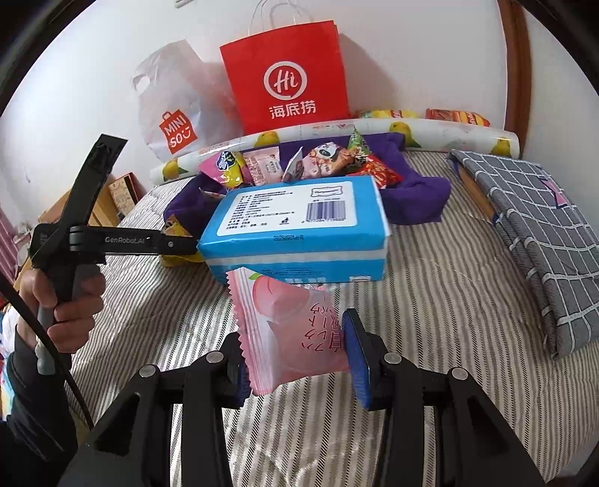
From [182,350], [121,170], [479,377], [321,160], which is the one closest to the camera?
[479,377]

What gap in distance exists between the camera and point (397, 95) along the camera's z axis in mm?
426

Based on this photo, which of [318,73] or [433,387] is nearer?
[433,387]

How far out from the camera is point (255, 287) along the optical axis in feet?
0.295

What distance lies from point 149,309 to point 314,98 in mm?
444

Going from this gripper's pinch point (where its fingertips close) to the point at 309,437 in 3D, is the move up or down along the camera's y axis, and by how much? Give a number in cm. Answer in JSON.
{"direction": "down", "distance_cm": 8.2}

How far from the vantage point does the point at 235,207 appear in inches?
8.16

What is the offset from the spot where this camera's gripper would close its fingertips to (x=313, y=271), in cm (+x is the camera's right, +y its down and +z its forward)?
(0.7, -2.3, 6.1)

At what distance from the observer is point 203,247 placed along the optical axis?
7.25 inches

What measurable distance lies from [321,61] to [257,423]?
1.686 feet

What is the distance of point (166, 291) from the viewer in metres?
0.226

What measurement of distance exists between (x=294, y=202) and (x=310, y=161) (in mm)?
133

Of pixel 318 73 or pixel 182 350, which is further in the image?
pixel 318 73

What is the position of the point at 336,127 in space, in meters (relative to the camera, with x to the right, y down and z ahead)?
(0.058, -0.231, 0.369)

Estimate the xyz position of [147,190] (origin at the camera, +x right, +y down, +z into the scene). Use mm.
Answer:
(-620, -255, 728)

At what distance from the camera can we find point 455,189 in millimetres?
274

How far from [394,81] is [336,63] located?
186 mm

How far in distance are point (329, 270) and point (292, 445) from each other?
138 mm

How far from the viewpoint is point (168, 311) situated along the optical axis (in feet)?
0.672

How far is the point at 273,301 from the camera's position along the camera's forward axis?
89 mm

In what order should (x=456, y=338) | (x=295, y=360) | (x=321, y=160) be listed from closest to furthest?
(x=295, y=360) → (x=456, y=338) → (x=321, y=160)

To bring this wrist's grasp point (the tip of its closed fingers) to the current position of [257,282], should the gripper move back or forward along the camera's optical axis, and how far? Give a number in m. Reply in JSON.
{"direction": "back", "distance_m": 0.038}

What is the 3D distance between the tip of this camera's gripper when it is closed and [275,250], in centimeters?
6.7

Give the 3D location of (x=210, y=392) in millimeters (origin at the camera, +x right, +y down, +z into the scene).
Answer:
(-30, 44, 59)

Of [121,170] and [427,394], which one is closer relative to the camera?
[427,394]

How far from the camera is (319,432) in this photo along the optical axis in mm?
117

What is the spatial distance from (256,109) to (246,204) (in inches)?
12.96
